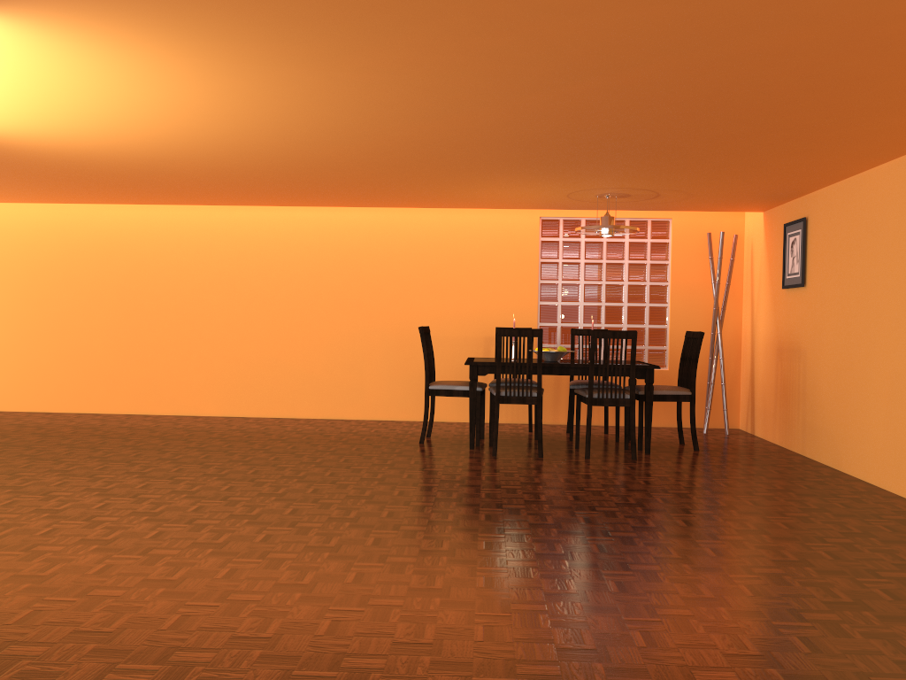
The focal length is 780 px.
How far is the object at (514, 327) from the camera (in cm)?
534.7
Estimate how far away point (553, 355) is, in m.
5.385
